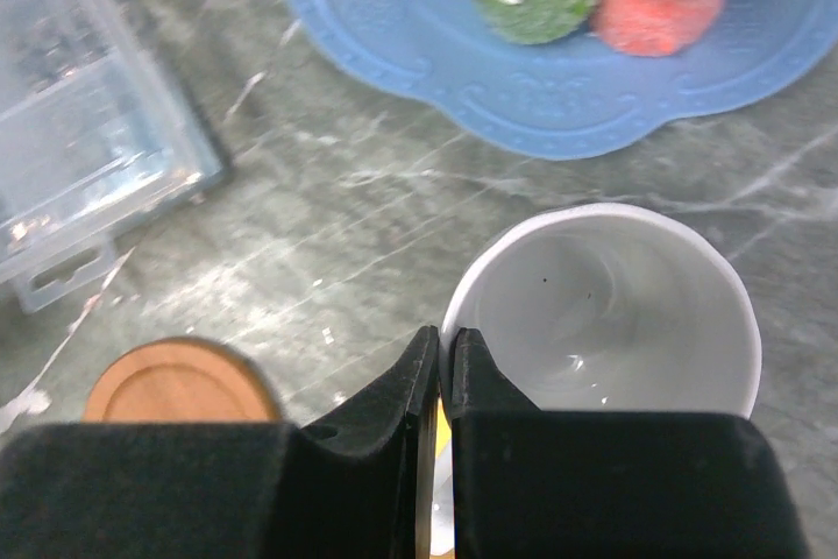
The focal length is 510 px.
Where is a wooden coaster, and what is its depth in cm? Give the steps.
Pixel: (179, 381)
Opposite edges: (99, 380), (260, 380)
Span in pixels = 260 - 99 = 161 px
Real span: about 7.4 cm
Distance = focal length * real span / span in pixels = 510 * 7.4 / 161 = 23.4 cm
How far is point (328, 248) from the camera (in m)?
0.225
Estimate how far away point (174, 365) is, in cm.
22.6
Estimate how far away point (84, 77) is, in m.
0.182
